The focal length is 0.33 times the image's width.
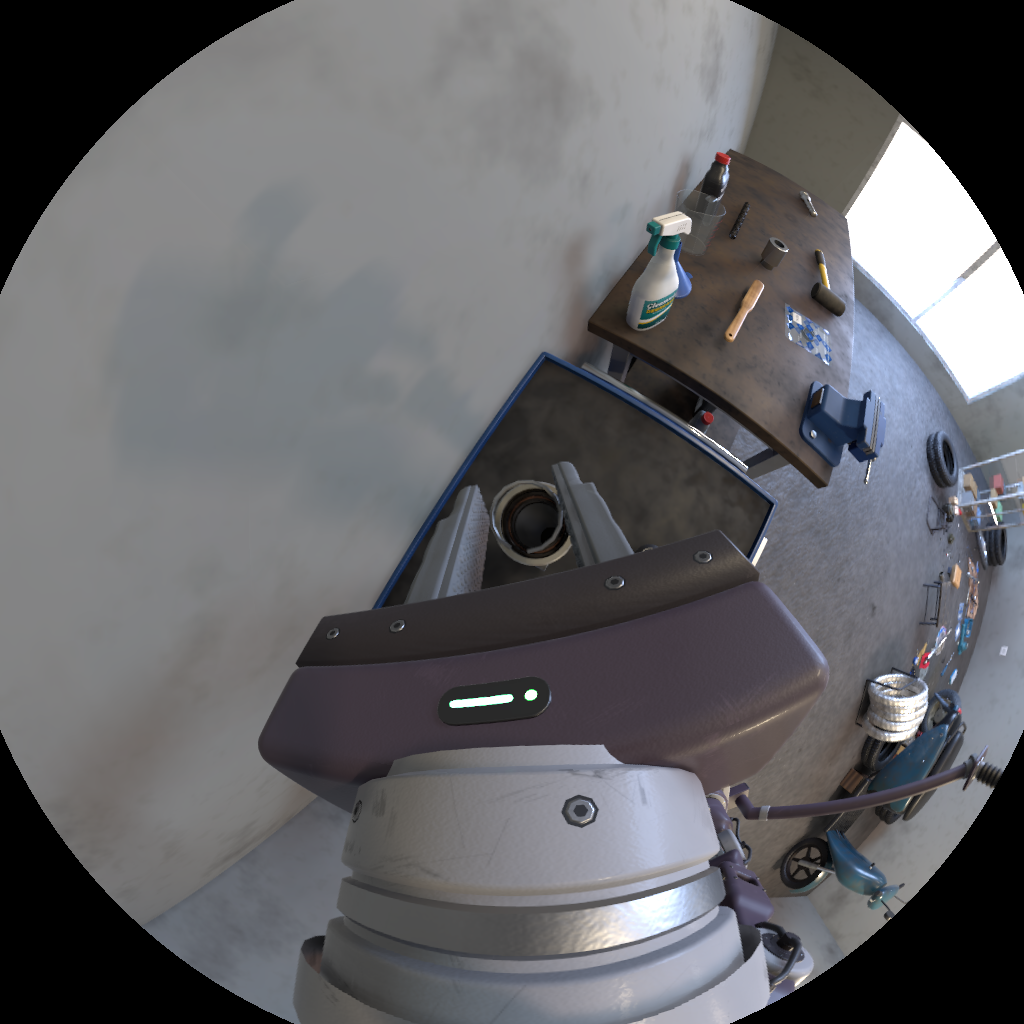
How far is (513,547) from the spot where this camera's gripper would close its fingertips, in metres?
0.04

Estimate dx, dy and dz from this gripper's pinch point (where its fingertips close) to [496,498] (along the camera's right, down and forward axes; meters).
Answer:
(-0.013, 0.002, 0.006)

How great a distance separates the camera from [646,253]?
593mm

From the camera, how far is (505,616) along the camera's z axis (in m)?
0.07

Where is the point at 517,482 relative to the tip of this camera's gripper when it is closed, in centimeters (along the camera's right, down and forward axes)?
(-0.1, -0.7, 0.5)

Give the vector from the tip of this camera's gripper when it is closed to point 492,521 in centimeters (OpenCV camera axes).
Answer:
(-1.5, 1.5, 0.4)

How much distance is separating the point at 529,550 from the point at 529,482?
0.04 metres

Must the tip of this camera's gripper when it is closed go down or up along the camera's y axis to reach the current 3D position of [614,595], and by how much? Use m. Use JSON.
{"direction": "down", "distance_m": 0.027}

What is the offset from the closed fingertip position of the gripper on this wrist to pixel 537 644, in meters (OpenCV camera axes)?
(0.000, 0.034, -0.128)

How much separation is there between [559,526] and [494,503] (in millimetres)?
39

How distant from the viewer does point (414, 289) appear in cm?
21.5

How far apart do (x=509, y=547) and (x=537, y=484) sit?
0.127 ft

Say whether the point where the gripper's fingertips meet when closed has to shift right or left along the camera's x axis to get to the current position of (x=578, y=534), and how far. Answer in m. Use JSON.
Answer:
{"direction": "right", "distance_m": 0.018}

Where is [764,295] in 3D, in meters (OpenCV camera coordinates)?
(0.624, -0.535, 0.537)

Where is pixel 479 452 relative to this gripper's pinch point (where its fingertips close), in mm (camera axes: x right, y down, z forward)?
(-54, -82, 325)

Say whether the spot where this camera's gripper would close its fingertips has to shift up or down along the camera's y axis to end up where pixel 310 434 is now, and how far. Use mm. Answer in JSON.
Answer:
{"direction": "up", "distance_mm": 49}

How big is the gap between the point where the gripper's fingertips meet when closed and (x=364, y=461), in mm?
187

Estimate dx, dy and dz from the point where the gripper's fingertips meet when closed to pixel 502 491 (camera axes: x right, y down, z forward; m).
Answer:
(-0.010, -0.002, 0.005)

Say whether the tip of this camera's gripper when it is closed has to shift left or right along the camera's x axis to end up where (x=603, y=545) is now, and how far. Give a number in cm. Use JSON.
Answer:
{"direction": "right", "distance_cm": 2.3}

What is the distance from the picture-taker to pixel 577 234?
34.5 cm
